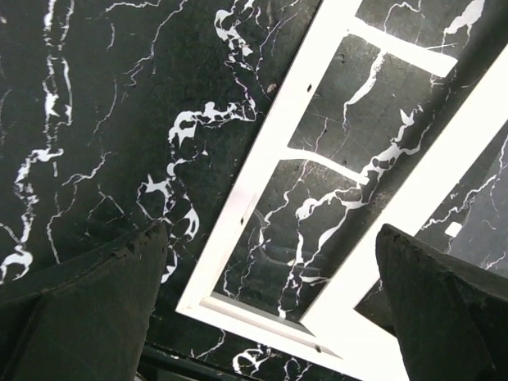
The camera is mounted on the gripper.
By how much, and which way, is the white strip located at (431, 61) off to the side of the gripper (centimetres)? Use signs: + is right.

+10.1

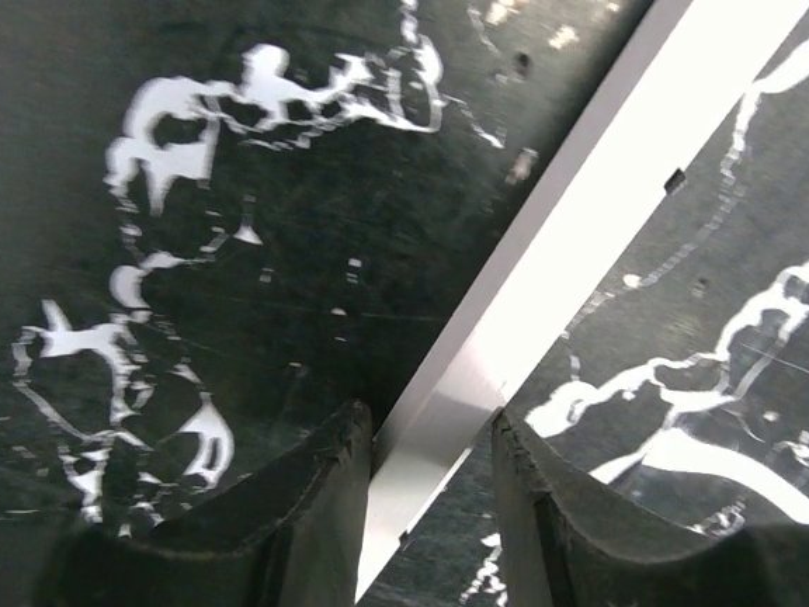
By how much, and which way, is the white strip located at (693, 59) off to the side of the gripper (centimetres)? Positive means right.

+4.7

